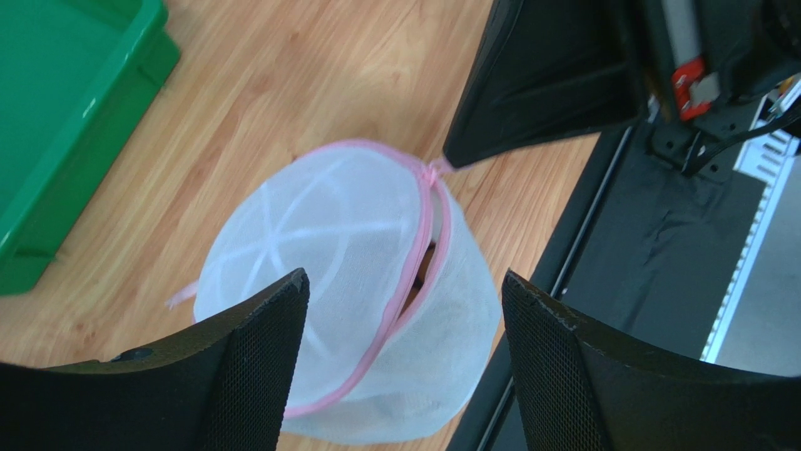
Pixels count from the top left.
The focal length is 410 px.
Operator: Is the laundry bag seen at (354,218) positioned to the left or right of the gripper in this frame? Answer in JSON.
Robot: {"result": "left"}
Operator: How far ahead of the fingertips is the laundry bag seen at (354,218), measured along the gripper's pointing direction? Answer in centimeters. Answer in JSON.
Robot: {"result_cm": 5.3}
